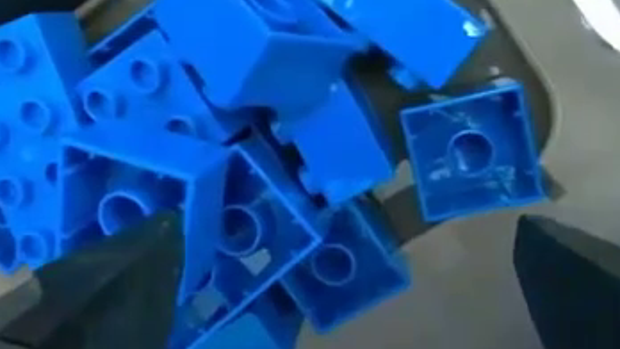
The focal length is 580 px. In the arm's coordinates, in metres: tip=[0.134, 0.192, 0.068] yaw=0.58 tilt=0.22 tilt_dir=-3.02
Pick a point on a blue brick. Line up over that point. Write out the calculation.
Blue brick: pixel (337, 136)
Spot straight below the gripper: (376, 164)
Error right in the image ~ -0.011 m
Error up in the image ~ 0.007 m
Image right, in the arm's axes = (cos(yaw), sin(yaw)) = (cos(0.58), sin(0.58)) = (0.836, 0.548)
Image up, in the arm's axes = (-sin(yaw), cos(yaw)) = (-0.548, 0.836)
Move = error right * image right + error up * image up = -0.011 * (0.836, 0.548) + 0.007 * (-0.548, 0.836) = (-0.013, 0.000) m
New position = tip + move = (0.134, 0.192) + (-0.013, 0.000) = (0.121, 0.192) m
Length of the move = sqrt((-0.013)**2 + 0.000**2) = 0.013 m
Already lined up (within 0.02 m)? 0.013 < 0.02, so yes
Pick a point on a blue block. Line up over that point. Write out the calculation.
Blue block: pixel (471, 145)
Spot straight below the gripper: (376, 164)
Error right in the image ~ 0.024 m
Error up in the image ~ 0.004 m
Image right, in the arm's axes = (cos(yaw), sin(yaw)) = (cos(0.58), sin(0.58)) = (0.836, 0.548)
Image up, in the arm's axes = (-sin(yaw), cos(yaw)) = (-0.548, 0.836)
Move = error right * image right + error up * image up = 0.024 * (0.836, 0.548) + 0.004 * (-0.548, 0.836) = (0.018, 0.016) m
New position = tip + move = (0.134, 0.192) + (0.018, 0.016) = (0.152, 0.208) m
Length of the move = sqrt(0.018**2 + 0.016**2) = 0.024 m
Already lined up (within 0.02 m)? 0.024 >= 0.02, so no
